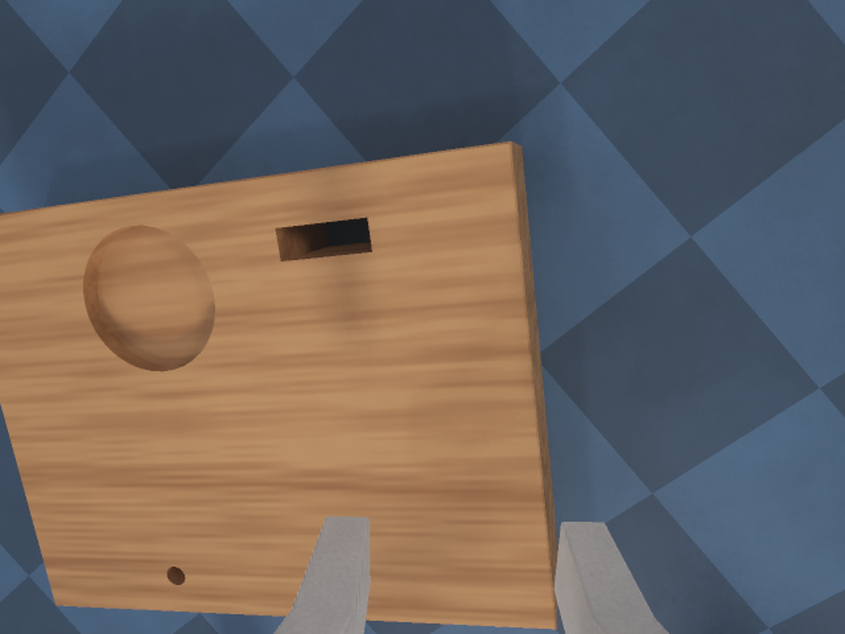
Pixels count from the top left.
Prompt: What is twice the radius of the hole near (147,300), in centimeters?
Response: 4 centimeters

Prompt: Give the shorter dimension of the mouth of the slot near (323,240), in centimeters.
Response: 1 centimeter

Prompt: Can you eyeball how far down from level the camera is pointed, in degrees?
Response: 72 deg

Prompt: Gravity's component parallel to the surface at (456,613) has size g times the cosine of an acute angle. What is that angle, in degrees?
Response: 90 deg

